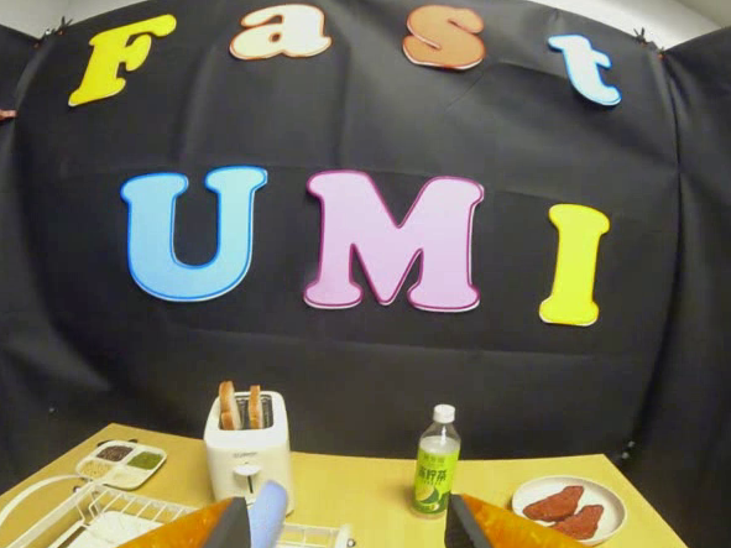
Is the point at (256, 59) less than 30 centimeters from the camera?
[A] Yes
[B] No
B
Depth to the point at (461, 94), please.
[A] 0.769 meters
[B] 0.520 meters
A
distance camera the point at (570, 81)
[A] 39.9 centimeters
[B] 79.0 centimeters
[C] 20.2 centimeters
B
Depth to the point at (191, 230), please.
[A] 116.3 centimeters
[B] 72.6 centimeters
B
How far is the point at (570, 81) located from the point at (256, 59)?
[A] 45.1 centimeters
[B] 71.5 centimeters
B
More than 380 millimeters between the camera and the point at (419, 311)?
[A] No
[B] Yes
B
